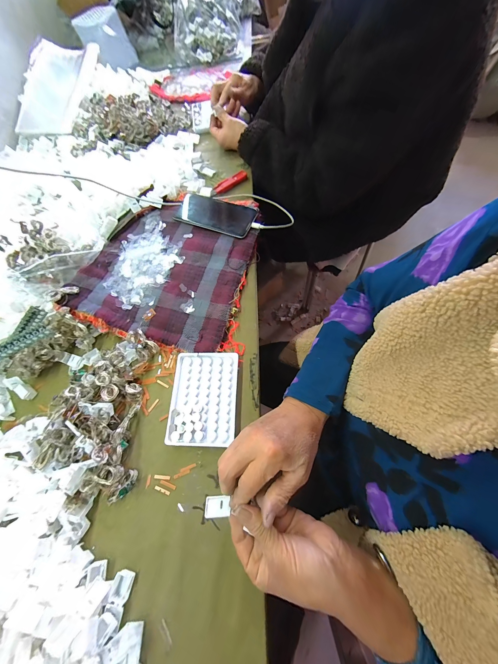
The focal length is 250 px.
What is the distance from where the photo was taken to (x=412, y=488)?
0.766ft

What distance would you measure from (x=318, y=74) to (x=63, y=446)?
69.5 cm

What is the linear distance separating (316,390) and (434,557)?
0.535ft

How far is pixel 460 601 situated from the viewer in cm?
18.6

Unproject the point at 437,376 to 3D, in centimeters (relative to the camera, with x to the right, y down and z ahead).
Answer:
(15.4, 3.6, 20.0)

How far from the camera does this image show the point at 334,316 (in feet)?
1.145

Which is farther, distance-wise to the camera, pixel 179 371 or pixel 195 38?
pixel 195 38

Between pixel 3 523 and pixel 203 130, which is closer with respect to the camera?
pixel 3 523

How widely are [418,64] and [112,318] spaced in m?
0.644

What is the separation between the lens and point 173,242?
47.5 centimetres

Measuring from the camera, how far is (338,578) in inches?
8.52

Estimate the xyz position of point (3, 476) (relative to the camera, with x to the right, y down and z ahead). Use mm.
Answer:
(-325, 191, 324)

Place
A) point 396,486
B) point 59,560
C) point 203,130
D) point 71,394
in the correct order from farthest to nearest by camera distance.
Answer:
point 203,130
point 71,394
point 59,560
point 396,486

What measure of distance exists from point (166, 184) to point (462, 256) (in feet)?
1.802

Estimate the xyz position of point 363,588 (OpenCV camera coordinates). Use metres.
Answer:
(0.104, 0.232, 0.222)

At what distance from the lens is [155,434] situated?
13.62 inches

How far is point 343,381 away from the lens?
0.958 feet

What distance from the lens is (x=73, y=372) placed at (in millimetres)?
389

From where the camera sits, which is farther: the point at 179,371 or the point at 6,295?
the point at 6,295

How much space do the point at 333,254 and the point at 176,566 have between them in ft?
2.442

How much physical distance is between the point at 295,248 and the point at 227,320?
421 millimetres

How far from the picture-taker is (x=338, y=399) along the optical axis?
0.933 feet

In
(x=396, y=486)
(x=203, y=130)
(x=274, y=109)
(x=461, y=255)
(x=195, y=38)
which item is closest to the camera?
(x=461, y=255)
